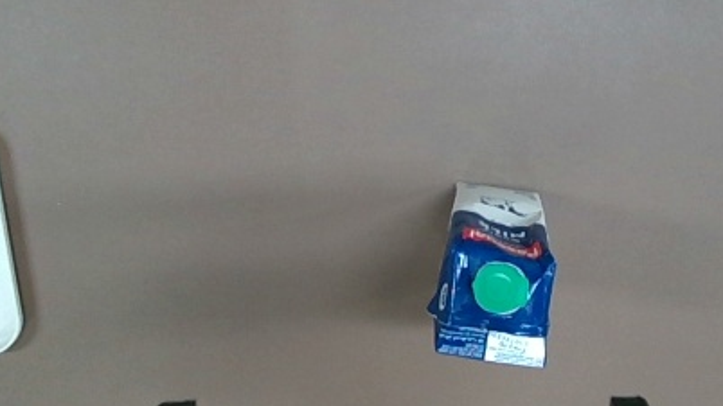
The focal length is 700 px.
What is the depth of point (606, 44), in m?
0.616
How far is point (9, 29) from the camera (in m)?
0.623
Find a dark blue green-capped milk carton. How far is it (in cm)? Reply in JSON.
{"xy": [495, 295], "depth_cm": 43.2}
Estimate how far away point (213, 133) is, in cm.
63.2
